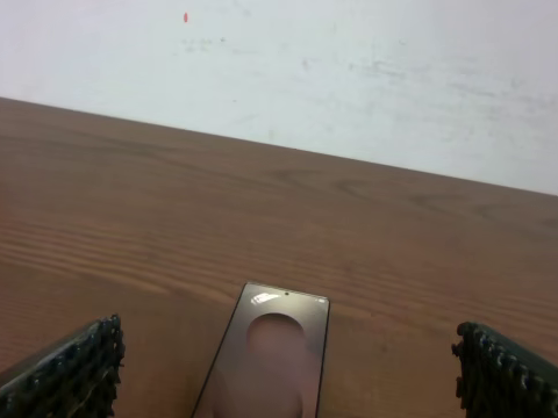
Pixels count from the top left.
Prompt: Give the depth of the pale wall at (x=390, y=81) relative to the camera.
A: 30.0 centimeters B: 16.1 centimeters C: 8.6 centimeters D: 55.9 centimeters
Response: D

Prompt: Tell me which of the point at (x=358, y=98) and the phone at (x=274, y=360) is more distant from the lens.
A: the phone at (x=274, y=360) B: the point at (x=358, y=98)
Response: B

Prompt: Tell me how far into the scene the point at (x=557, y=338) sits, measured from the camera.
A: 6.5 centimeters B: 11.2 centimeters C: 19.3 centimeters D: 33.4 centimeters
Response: D

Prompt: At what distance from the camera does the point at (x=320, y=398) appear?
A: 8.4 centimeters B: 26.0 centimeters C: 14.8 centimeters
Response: B

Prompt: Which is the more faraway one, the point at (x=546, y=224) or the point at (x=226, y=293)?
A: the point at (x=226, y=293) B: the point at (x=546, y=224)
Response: B

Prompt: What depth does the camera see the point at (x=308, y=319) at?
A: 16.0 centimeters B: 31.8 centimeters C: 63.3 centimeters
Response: B

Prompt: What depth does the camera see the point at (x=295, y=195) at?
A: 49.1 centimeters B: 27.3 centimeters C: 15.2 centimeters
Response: A

